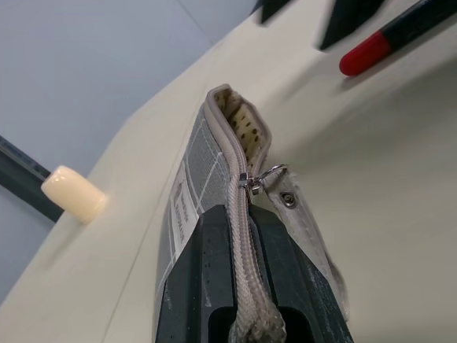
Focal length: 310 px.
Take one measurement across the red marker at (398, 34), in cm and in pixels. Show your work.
Real span: about 1.9 cm
Endpoints: (390, 22), (405, 45)
Span in the image = sqrt((405 - 390)^2 + (45 - 22)^2) = 27 px
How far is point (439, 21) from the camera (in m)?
0.197
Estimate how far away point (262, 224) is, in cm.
7.6
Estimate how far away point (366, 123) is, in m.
0.195
